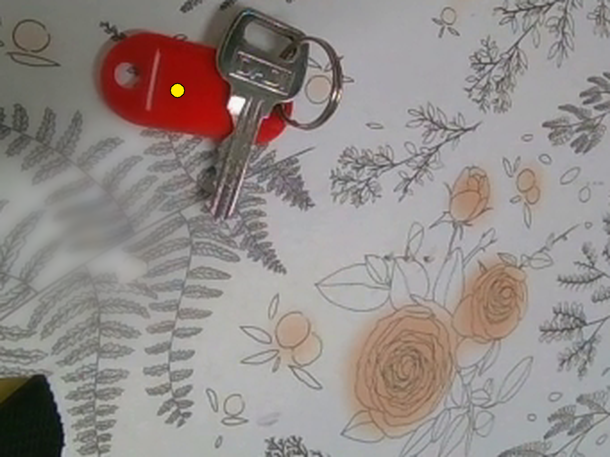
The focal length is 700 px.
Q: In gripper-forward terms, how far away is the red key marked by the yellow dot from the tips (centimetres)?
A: Roughly 8.8cm.
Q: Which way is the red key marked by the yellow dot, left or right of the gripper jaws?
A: Left.
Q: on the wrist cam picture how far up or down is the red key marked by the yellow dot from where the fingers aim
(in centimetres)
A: Up: 1.1cm.
